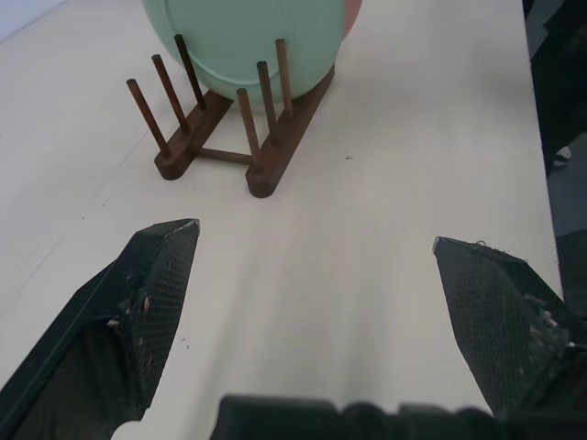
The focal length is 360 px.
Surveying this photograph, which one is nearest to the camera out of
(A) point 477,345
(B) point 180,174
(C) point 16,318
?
(A) point 477,345

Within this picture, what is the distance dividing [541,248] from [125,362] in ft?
0.866

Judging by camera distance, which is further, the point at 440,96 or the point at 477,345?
the point at 440,96

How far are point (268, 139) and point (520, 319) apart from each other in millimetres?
260

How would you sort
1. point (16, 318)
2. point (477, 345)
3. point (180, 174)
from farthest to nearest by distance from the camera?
point (180, 174) → point (16, 318) → point (477, 345)

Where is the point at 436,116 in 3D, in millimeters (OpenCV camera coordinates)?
(132, -97, 332)

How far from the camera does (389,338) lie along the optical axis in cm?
21.4

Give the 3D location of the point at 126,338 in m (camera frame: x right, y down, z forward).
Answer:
(-0.029, 0.020, 0.062)

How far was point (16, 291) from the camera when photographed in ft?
0.880

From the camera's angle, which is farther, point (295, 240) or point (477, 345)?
point (295, 240)

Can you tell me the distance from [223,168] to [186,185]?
0.035 metres

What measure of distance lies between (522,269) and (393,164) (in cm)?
23.6

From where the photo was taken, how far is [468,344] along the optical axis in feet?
0.282

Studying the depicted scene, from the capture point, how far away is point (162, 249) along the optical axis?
7.6cm

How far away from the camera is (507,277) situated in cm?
7.2

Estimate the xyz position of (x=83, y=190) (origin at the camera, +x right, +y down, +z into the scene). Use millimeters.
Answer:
(-189, -28, 324)

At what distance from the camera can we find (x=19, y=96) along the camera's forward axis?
0.444 metres

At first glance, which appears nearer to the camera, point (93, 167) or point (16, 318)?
point (16, 318)

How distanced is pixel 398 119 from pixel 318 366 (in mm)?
234

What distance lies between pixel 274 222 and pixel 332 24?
157 millimetres

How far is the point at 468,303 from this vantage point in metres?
0.086

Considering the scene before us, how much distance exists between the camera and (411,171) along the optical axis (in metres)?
0.293

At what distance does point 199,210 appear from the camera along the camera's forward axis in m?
0.293
